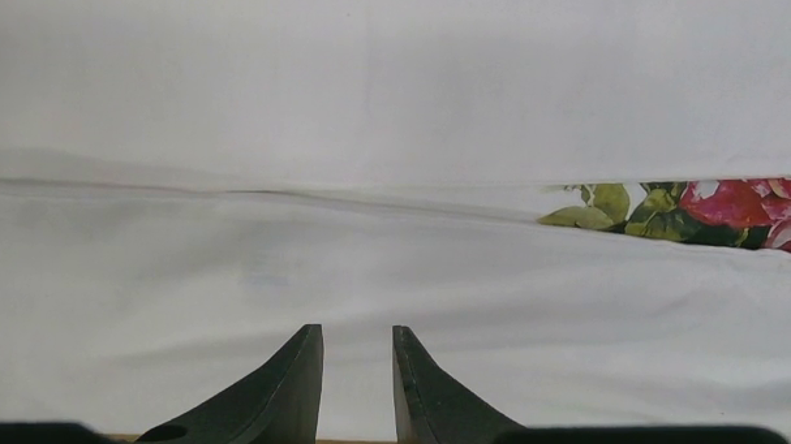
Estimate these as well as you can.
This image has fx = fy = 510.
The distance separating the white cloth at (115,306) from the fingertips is 11.5 centimetres.
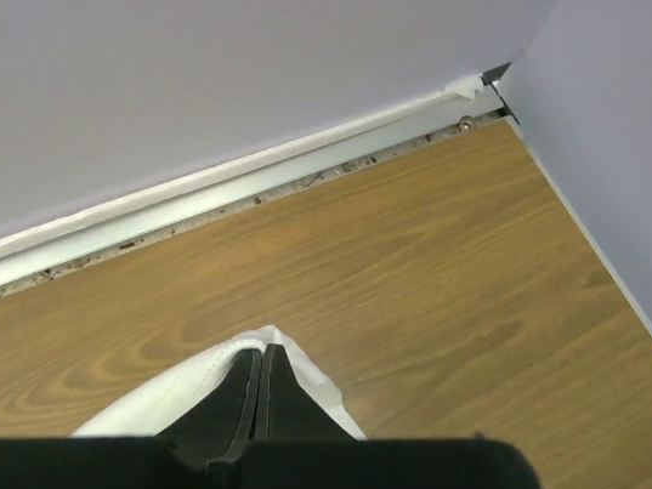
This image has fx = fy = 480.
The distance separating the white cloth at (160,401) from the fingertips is 10.4 centimetres.
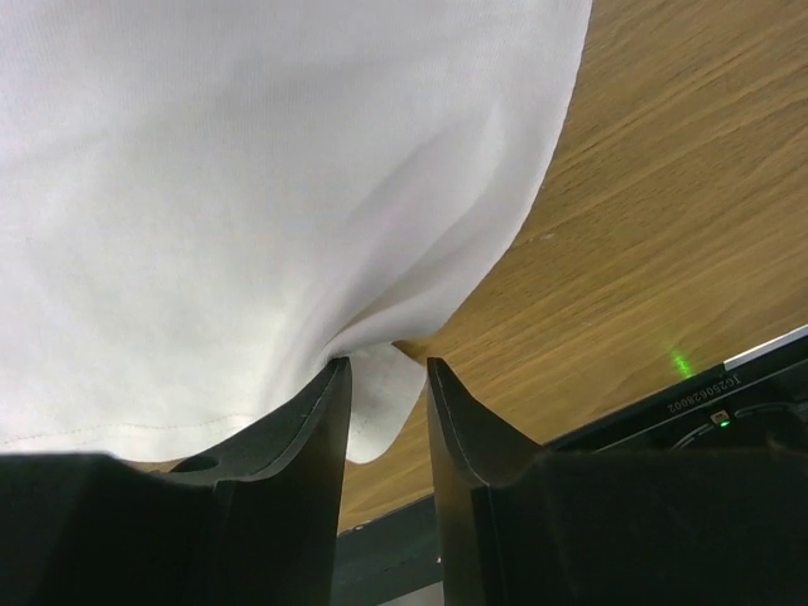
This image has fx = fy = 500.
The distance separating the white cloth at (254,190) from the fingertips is 6.4 centimetres.
